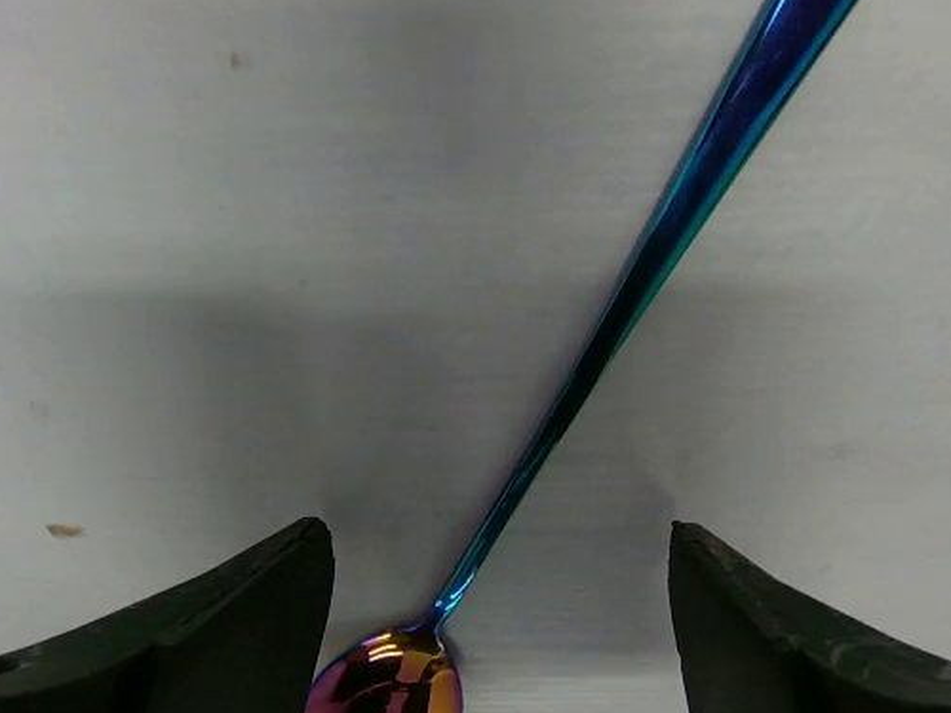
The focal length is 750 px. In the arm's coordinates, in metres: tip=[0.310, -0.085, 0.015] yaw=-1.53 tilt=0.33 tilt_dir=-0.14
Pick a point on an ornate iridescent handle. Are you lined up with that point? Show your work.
Ornate iridescent handle: at (786, 33)
Where the gripper would land: (496, 526)
Offset right in the image ≈ 0.043 m
Offset up in the image ≈ 0.088 m
Image right, in the arm's axes = (cos(yaw), sin(yaw)) = (cos(-1.53), sin(-1.53)) = (0.041, -0.999)
Image up, in the arm's axes = (-sin(yaw), cos(yaw)) = (0.999, 0.041)
Move = offset right · image right + offset up · image up = 0.043 · (0.041, -0.999) + 0.088 · (0.999, 0.041) = (0.090, -0.039) m
Goal = tip + move = (0.310, -0.085) + (0.090, -0.039) = (0.400, -0.124) m
Distance to move = √(0.090² + (-0.039)²) = 0.098 m
Lined up (within 0.02 m)? 0.098 ≥ 0.02, so no
